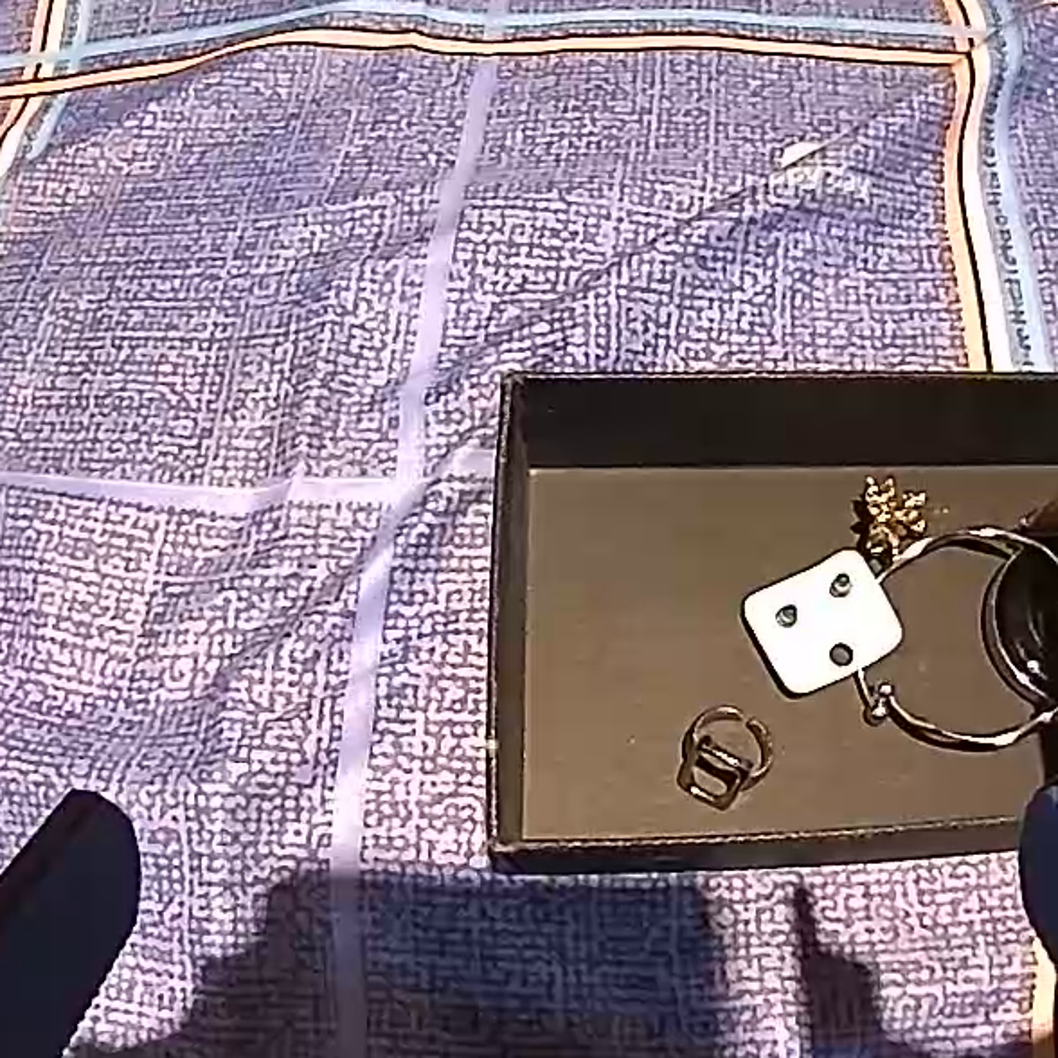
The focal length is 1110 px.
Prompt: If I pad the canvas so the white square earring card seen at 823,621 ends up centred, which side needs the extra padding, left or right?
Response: right

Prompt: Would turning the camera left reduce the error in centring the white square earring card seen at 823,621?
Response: no

